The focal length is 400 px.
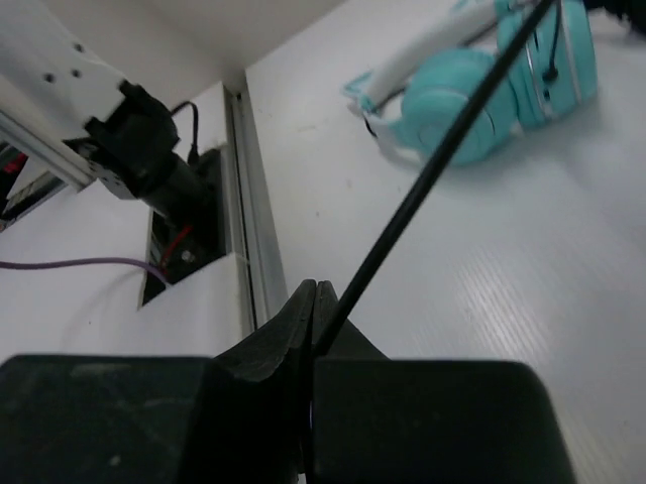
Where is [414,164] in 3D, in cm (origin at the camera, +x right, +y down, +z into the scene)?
(7.1, -6.4, 34.0)

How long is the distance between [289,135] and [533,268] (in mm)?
317

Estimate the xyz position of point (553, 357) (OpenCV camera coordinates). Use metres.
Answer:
(0.118, 0.063, 0.210)

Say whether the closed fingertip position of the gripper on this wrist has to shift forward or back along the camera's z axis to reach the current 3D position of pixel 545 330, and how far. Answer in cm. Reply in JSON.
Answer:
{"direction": "forward", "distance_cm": 7.0}

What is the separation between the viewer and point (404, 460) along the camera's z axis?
29mm

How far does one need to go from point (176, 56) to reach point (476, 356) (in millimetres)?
618

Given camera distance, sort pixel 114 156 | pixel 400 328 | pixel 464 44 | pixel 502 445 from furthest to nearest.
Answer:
pixel 464 44 → pixel 114 156 → pixel 400 328 → pixel 502 445

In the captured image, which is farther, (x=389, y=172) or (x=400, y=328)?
(x=389, y=172)

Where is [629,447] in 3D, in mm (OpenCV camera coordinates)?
(133, 93, 176)

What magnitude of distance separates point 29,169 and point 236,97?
62.9cm

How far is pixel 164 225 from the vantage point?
475mm

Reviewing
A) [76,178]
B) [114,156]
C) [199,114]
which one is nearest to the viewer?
[114,156]

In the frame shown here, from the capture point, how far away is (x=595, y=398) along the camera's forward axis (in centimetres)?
19.1

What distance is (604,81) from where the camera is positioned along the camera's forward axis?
11.62 inches

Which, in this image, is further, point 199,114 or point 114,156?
point 199,114

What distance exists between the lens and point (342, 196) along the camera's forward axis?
1.188 feet

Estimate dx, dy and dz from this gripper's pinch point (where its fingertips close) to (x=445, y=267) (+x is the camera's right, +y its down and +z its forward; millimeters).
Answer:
(84, 1, 122)

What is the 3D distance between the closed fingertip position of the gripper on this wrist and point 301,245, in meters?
0.204

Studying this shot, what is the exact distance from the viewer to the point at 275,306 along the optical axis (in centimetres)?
32.8

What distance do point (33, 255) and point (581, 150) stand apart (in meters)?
0.748

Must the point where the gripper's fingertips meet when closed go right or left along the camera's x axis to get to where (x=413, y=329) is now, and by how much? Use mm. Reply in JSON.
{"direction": "right", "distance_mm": 59}

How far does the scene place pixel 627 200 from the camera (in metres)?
0.237

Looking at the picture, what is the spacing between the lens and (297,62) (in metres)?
0.571

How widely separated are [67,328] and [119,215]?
171mm

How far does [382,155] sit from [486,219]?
12.6cm

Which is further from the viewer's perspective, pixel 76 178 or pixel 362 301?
pixel 76 178

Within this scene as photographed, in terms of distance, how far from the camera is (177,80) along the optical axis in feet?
2.097
